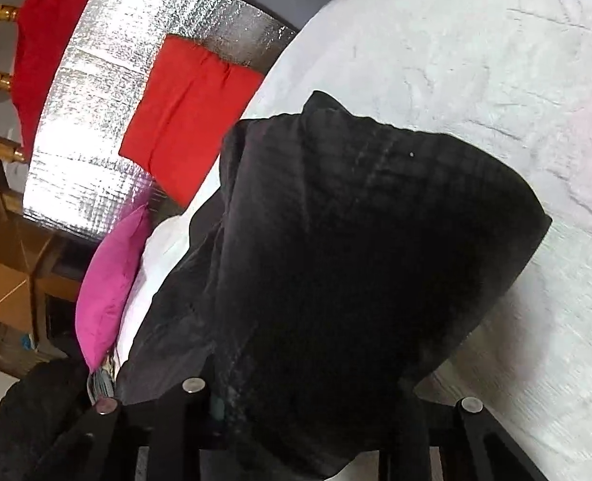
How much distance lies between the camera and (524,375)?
0.077 metres

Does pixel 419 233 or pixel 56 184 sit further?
pixel 56 184

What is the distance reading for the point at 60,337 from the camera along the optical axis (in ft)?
2.604

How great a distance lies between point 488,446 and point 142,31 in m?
0.967

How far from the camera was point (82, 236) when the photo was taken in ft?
2.977

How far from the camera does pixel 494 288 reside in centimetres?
7.6

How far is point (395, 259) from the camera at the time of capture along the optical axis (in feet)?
0.271

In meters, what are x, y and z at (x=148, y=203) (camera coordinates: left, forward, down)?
(0.517, 0.944, -0.133)

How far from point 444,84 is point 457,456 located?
0.203 metres

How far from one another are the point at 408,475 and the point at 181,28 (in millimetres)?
932

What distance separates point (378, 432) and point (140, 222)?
830mm

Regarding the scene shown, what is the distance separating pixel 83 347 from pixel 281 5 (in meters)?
1.130

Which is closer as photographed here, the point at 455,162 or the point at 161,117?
the point at 455,162

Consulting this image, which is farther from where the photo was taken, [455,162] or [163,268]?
[163,268]

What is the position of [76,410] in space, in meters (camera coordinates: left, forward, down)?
(0.648, 0.583, 0.501)

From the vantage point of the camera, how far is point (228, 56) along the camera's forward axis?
0.720 meters

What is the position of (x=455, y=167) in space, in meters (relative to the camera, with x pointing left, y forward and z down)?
(-0.048, 0.078, -0.022)

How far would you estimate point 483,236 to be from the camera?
7.4cm

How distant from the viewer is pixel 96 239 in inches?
36.89

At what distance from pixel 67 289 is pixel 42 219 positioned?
0.291 metres

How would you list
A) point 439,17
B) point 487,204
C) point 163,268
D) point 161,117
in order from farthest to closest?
point 161,117 → point 163,268 → point 439,17 → point 487,204

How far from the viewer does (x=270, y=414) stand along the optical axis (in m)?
0.077

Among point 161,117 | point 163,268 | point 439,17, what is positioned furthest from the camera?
point 161,117
